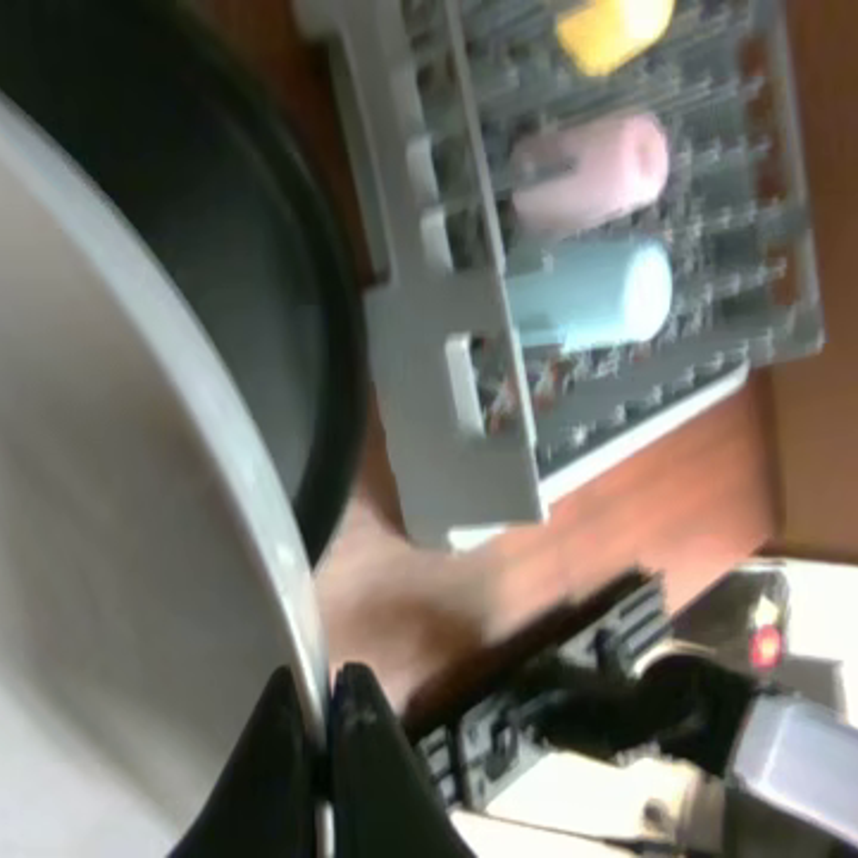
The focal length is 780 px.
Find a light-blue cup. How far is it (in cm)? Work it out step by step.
Location: (592, 301)
Edges: (587, 240), (593, 347)
Size in pixels = √((593 − 587)² + (347 − 240)²) = 107 px
Real size ≈ 6.6 cm
Depth = focal length × real size / size in pixels = 780 × 6.6 / 107 = 48.1 cm
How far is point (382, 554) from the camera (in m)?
0.49
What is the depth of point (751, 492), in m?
0.86
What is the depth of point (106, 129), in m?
0.37
